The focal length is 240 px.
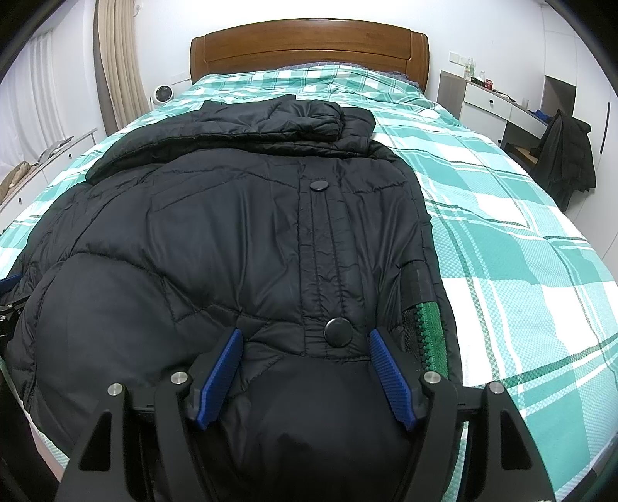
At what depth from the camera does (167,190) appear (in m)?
0.156

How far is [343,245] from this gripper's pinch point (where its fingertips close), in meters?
0.055

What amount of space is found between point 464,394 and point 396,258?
0.287 feet

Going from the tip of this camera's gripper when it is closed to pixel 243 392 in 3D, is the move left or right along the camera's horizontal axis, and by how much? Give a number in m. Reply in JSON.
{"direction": "left", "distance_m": 0.028}

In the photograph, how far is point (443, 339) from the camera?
0.317ft

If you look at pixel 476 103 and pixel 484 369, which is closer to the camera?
pixel 484 369

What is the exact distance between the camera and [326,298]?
123 mm

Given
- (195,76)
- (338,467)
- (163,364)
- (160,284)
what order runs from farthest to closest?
(195,76)
(160,284)
(163,364)
(338,467)

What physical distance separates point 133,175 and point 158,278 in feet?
0.537

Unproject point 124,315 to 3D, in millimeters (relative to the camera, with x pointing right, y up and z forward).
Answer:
(-98, -26, 101)

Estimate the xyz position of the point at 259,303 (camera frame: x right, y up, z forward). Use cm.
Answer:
(-2.4, -1.9, 12.2)

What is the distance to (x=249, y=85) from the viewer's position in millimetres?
1081

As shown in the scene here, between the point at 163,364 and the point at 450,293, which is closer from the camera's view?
the point at 163,364

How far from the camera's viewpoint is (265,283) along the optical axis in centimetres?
12.6

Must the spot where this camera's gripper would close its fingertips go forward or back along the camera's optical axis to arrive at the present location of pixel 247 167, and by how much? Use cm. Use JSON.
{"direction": "forward", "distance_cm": 5.6}

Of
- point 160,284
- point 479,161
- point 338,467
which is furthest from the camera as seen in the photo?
point 479,161

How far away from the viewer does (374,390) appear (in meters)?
0.089

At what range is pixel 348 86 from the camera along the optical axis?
1.023 m

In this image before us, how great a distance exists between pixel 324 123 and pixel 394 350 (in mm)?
220

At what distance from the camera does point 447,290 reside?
0.141 meters

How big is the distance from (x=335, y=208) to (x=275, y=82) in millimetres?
1386

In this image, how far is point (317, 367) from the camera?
4.18 inches

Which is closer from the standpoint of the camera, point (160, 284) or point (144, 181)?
point (160, 284)

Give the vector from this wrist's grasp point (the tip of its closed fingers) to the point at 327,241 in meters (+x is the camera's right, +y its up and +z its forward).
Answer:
(0.013, 0.052, 0.013)

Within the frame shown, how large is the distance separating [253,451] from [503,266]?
224 mm

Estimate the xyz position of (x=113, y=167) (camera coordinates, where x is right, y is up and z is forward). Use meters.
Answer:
(-0.239, 0.124, 0.207)

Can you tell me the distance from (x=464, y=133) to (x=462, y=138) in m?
0.079
